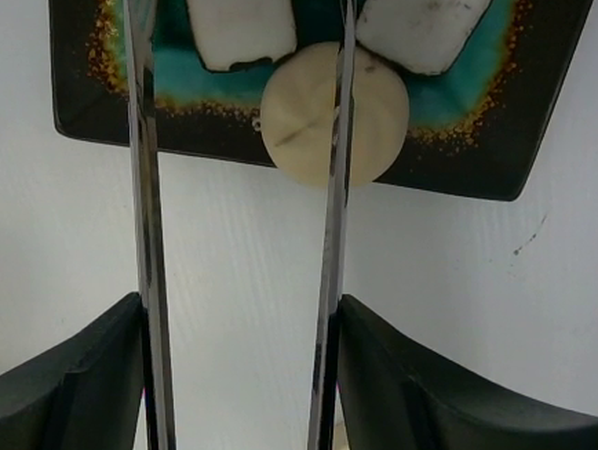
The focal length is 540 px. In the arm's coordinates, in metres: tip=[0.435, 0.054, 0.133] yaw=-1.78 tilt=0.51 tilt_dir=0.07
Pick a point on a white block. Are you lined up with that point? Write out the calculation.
White block: pixel (240, 10)
Going straight down, the gripper lands at: (280, 180)
Error right in the picture ≈ -0.013 m
Error up in the picture ≈ 0.077 m
Picture right, in the arm's axes = (cos(yaw), sin(yaw)) = (cos(-1.78), sin(-1.78)) = (-0.208, -0.978)
Picture up, in the arm's axes = (-sin(yaw), cos(yaw)) = (0.978, -0.208)
Move = error right · picture right + error up · picture up = -0.013 · (-0.208, -0.978) + 0.077 · (0.978, -0.208) = (0.078, -0.003) m
New position = tip + move = (0.435, 0.054) + (0.078, -0.003) = (0.513, 0.051) m
Distance to move = √(0.078² + (-0.003)²) = 0.078 m
Lined up (within 0.02 m)? 0.078 ≥ 0.02, so no
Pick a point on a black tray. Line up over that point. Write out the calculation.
Black tray: pixel (75, 35)
Going straight down, the gripper lands at: (280, 180)
Error right in the picture ≈ -0.085 m
Error up in the picture ≈ 0.068 m
Picture right, in the arm's axes = (cos(yaw), sin(yaw)) = (cos(-1.78), sin(-1.78)) = (-0.208, -0.978)
Picture up, in the arm's axes = (-sin(yaw), cos(yaw)) = (0.978, -0.208)
Move = error right · picture right + error up · picture up = -0.085 · (-0.208, -0.978) + 0.068 · (0.978, -0.208) = (0.084, 0.069) m
New position = tip + move = (0.435, 0.054) + (0.084, 0.069) = (0.519, 0.123) m
Distance to move = √(0.084² + 0.069²) = 0.109 m
Lined up to begin with (within 0.02 m)? 0.109 ≥ 0.02, so no
